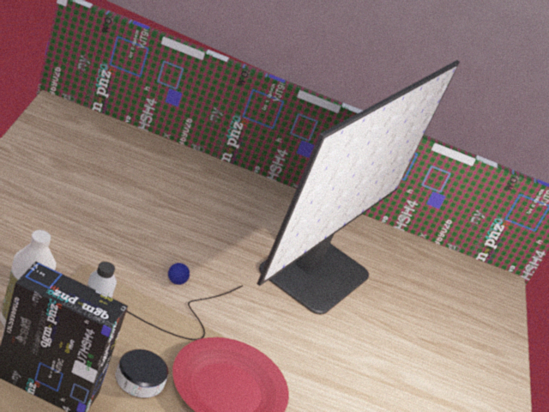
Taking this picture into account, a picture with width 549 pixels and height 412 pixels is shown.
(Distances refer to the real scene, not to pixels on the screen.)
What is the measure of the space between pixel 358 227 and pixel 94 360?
91.3 cm

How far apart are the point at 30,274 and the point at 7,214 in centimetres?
44.5

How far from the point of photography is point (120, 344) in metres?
1.763

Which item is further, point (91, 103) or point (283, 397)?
point (91, 103)

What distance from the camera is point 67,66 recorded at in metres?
2.274

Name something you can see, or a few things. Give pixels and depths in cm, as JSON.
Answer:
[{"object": "plate", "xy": [229, 378], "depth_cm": 178.0}, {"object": "box", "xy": [59, 338], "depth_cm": 153.4}]

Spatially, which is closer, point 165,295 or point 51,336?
point 51,336

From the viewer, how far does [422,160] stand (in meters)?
2.241

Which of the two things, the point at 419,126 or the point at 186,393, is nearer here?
the point at 186,393

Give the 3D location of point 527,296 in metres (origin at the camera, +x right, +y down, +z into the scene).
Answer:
(0.988, 0.354, 3.949)

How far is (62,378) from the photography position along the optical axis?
5.168 feet

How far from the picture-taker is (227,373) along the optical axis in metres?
1.787

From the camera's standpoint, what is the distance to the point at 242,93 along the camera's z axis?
2.232 m

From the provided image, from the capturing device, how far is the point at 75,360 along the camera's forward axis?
154.6 centimetres

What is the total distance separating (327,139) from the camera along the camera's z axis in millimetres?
1667

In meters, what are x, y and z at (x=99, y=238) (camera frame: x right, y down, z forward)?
(-0.343, 0.063, 1.973)

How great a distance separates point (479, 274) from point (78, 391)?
1071 millimetres

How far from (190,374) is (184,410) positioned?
76 mm
